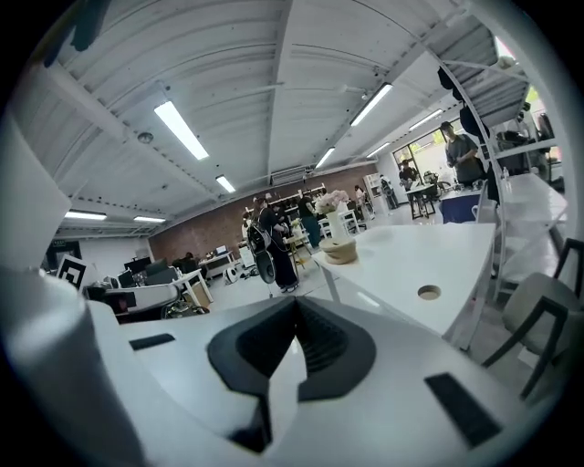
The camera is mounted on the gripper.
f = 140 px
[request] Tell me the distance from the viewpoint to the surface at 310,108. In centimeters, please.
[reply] Around 208.3 centimeters.
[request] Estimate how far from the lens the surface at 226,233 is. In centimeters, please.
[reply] Around 460.0 centimeters.
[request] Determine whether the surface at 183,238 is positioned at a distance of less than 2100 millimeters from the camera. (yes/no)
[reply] No.
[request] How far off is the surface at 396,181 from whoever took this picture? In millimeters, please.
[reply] Around 4312 millimeters.
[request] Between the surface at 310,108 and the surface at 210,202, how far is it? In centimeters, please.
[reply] Around 440.9 centimeters.
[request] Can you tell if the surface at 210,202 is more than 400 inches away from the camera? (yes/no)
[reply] No.
